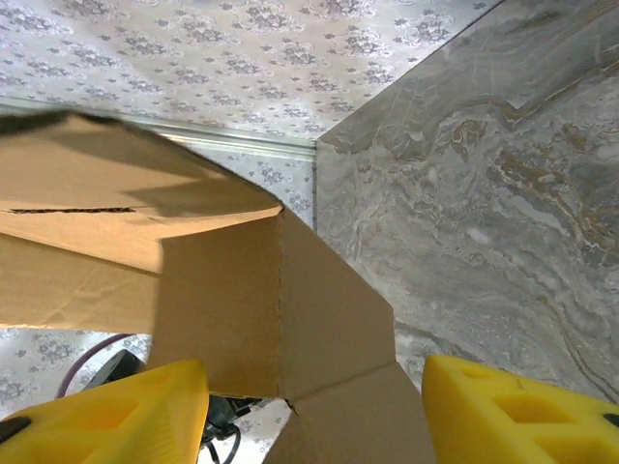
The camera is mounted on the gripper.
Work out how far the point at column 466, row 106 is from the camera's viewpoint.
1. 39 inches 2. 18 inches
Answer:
2
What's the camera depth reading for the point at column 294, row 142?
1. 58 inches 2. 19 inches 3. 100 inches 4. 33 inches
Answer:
4
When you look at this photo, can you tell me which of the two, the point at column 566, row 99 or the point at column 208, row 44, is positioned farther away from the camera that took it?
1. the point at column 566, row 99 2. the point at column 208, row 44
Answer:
2
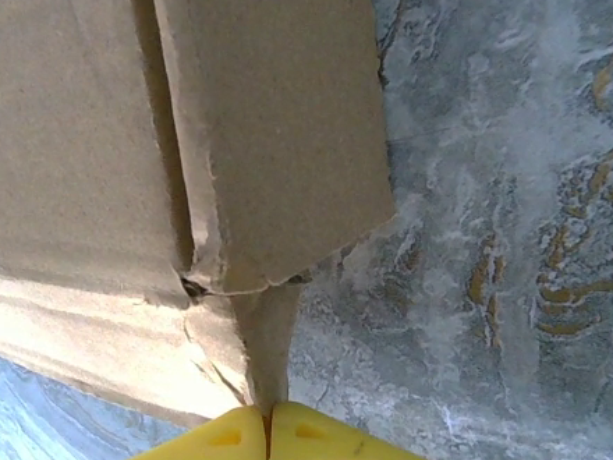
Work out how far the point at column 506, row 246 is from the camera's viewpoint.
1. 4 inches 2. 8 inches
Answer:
1
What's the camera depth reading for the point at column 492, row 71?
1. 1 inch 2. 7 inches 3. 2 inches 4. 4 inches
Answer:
4
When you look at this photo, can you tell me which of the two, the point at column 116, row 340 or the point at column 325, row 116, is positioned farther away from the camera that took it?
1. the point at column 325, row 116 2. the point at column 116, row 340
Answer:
2
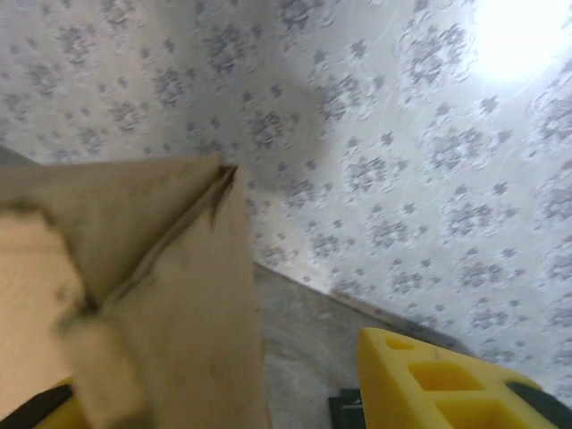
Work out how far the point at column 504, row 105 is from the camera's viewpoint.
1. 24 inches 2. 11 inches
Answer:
2
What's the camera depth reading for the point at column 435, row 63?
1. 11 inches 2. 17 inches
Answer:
1
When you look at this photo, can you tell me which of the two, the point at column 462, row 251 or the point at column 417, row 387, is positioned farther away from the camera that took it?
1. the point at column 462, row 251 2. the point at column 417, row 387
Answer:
1
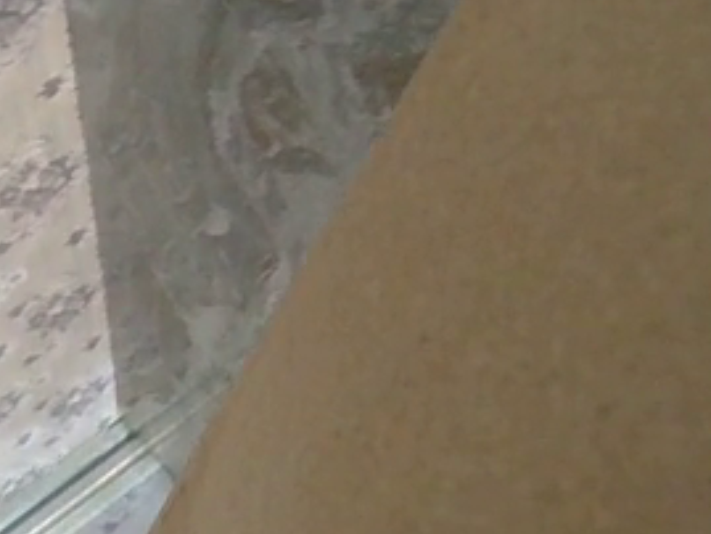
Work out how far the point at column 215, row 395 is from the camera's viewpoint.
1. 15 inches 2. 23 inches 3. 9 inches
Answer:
2
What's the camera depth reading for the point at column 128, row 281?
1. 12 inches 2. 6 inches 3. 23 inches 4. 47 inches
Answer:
3
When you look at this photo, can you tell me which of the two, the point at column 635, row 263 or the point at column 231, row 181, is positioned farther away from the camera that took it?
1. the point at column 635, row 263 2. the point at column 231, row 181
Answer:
2
